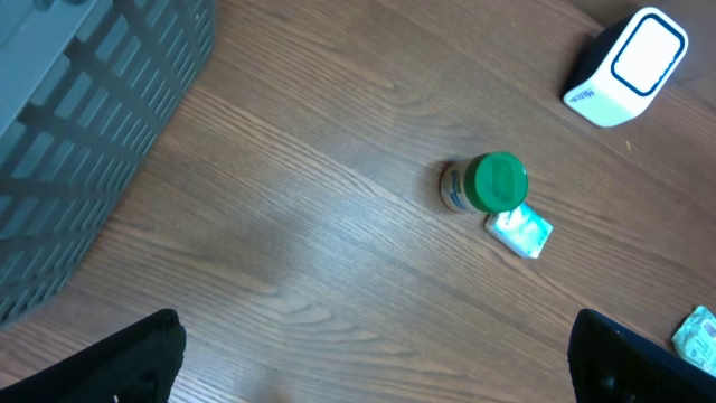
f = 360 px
- wrist frame vert delta from the gripper axis to the grey slatted basket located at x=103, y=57: Up 2.3 inches
- end effector lateral offset to the grey slatted basket: Left 5.3 inches
